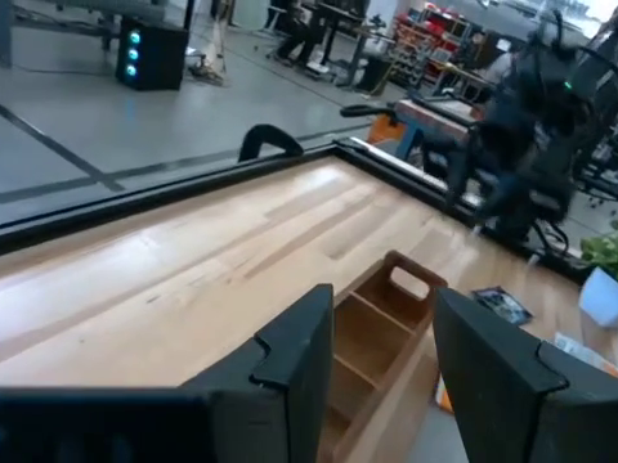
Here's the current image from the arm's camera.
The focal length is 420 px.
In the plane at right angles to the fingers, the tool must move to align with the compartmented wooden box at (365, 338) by 0 cm to the left and 16 cm down.
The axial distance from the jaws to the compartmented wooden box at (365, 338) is 22 cm.
